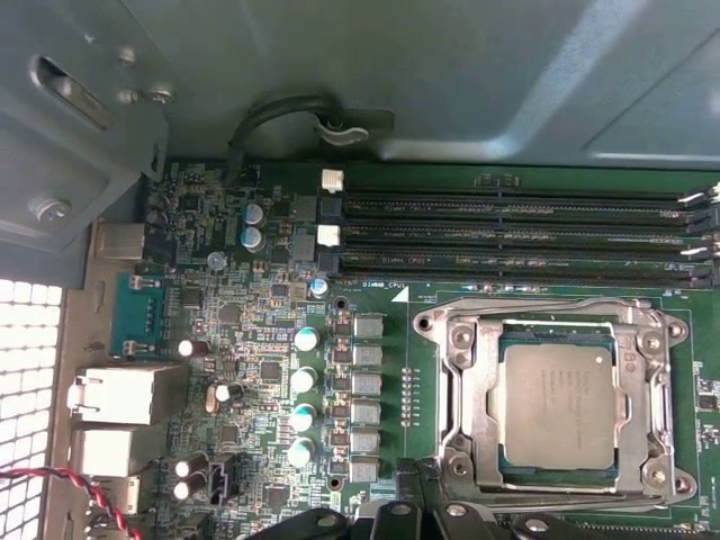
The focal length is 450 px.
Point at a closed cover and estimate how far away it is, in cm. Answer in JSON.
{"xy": [479, 384], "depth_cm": 16.0}
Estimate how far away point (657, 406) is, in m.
0.16
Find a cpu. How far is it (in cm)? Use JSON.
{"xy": [559, 404], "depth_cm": 15.7}
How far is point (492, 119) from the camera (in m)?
0.15
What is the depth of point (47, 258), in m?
0.13
